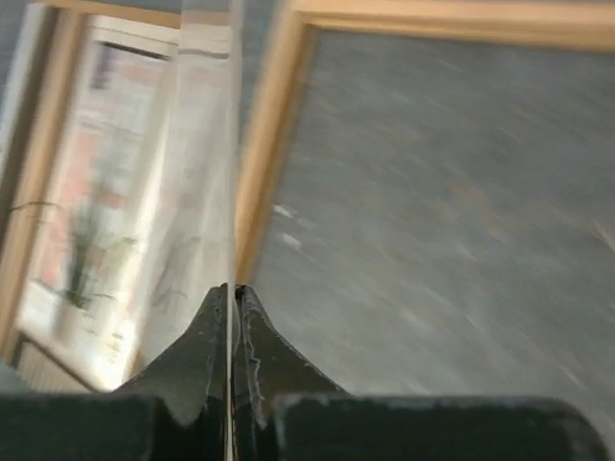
Tell me how far it is between pixel [464, 307] and pixel [392, 143]. Use mm. -> About 121mm
Is it pixel [531, 104] or pixel [165, 124] that's closer to the camera? -> Pixel [531, 104]
At what distance from the camera does pixel [158, 263] appear (mm)? -> About 483mm
distance from camera to pixel [392, 143] (mm)? -> About 386mm
Give the 3D distance separating pixel [531, 104] and pixel [277, 52]. Use mm. -> About 188mm
Estimate the distance that separates pixel [158, 263] and pixel [165, 124]. Use mm. -> About 128mm
